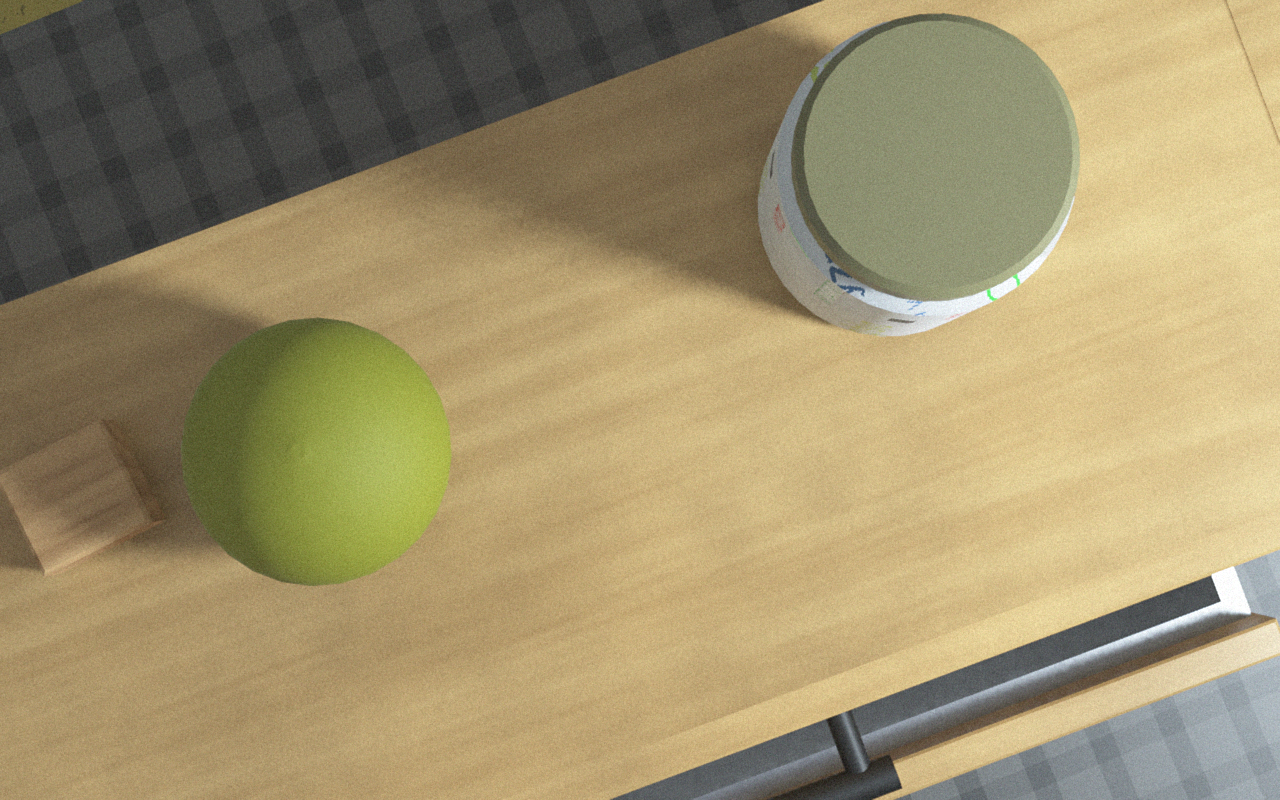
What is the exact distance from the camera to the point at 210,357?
24.96 inches

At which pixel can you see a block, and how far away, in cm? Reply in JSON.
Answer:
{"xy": [79, 497], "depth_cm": 61.3}

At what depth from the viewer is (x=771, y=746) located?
882mm

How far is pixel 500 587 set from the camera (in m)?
0.632

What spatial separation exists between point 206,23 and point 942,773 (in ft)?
1.367

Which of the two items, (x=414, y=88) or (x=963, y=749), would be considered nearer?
(x=963, y=749)

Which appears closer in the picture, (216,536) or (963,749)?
(216,536)

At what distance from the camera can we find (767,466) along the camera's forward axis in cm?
63.3

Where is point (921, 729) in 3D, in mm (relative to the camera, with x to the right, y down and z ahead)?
(96, 113, 825)

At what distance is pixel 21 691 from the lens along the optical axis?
63.2 centimetres

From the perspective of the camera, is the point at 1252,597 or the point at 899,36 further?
the point at 1252,597

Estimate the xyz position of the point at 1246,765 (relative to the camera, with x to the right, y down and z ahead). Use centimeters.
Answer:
(23.9, 14.4, 94.8)

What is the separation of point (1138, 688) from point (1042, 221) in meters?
0.319

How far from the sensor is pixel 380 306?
634mm

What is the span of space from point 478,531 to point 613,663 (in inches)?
1.95

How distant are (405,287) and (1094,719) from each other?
0.301 metres

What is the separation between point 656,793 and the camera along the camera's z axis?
0.871m

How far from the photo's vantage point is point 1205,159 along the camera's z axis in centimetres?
63.5
